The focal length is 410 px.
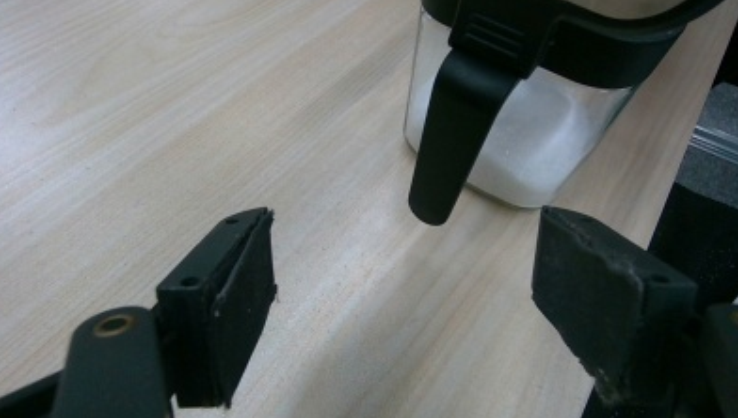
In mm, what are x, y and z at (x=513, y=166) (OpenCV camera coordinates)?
(52, -15, 148)

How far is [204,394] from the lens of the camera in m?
0.068

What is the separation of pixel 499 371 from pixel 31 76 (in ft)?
0.829

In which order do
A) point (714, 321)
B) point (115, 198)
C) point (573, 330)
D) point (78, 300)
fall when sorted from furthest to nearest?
point (115, 198) > point (78, 300) > point (573, 330) > point (714, 321)

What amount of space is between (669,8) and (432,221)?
0.272ft

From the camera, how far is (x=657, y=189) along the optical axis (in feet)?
0.585

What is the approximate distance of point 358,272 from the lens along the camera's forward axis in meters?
0.153

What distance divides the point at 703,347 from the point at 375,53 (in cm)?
19.8

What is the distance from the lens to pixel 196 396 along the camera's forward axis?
0.068 meters

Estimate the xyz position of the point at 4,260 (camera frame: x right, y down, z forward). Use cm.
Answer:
(-13.3, 1.9, 15.0)

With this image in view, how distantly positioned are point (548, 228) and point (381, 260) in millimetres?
74

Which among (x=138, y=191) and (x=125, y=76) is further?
(x=125, y=76)

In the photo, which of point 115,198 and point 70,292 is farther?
point 115,198

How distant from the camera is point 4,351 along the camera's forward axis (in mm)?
134

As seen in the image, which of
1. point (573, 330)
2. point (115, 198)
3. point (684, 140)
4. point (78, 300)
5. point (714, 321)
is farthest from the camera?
point (684, 140)

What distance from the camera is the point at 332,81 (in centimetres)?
20.9

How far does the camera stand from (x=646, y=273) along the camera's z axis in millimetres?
68

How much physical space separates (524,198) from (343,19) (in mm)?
153

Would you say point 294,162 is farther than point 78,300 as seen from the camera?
Yes

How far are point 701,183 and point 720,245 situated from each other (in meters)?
0.813

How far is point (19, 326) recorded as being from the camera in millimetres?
138

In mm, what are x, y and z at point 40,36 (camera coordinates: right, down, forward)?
(-178, -93, 220)

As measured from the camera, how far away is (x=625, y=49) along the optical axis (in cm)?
9.3
